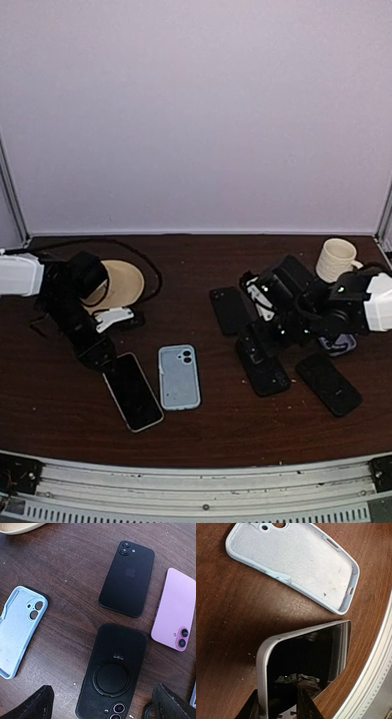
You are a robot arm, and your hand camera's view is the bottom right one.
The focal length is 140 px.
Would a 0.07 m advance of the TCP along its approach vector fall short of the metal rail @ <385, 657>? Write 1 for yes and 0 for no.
1
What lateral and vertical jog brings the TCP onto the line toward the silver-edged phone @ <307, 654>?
Right by 0.019 m / up by 0.030 m.
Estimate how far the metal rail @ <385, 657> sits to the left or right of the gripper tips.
Right by 0.230 m.
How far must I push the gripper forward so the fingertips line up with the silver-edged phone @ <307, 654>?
0.013 m.
